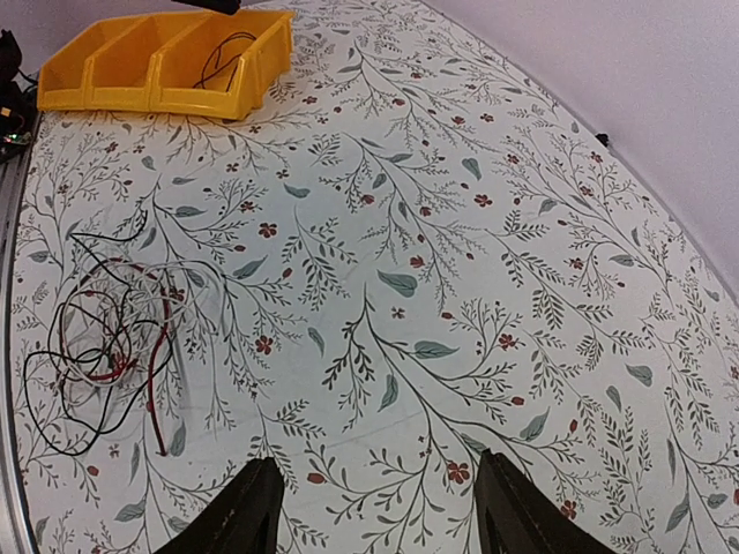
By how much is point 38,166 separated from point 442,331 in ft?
1.713

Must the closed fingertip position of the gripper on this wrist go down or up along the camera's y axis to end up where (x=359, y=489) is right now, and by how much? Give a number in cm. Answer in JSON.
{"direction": "down", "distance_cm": 8.6}

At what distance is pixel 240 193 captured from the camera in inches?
13.78

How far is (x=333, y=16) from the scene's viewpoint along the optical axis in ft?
1.888

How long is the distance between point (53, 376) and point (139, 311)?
0.325 ft

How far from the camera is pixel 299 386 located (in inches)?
10.32

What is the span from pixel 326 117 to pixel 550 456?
395mm

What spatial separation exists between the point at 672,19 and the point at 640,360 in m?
0.381

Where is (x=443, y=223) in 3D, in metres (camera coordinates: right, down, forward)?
(0.064, -0.045, 0.343)

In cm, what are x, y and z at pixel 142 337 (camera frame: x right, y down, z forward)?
(-17.9, 4.9, 27.1)

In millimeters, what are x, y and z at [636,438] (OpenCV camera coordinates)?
(212, 131, 246)

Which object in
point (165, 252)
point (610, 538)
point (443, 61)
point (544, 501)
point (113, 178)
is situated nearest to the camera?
point (544, 501)

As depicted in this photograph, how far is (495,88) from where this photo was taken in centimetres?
47.5

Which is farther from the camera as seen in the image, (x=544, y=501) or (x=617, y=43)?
(x=617, y=43)

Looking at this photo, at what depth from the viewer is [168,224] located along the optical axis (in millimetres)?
328

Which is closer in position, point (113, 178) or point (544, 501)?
point (544, 501)

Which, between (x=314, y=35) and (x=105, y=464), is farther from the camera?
(x=314, y=35)

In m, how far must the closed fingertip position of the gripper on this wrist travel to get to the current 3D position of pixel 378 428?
0.164

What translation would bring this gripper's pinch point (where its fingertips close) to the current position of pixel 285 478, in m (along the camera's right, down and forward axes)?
(-0.057, 0.080, 0.135)

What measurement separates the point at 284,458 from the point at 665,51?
560mm

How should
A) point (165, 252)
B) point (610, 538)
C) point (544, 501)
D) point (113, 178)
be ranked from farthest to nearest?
point (113, 178) > point (165, 252) > point (610, 538) > point (544, 501)

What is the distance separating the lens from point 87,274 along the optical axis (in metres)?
0.296

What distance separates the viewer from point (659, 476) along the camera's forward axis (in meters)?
0.229

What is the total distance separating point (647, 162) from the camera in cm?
41.3

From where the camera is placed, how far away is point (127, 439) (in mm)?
229

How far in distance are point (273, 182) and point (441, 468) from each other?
0.930 feet

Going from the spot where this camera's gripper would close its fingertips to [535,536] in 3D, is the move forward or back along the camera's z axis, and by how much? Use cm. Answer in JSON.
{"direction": "back", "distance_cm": 3.6}
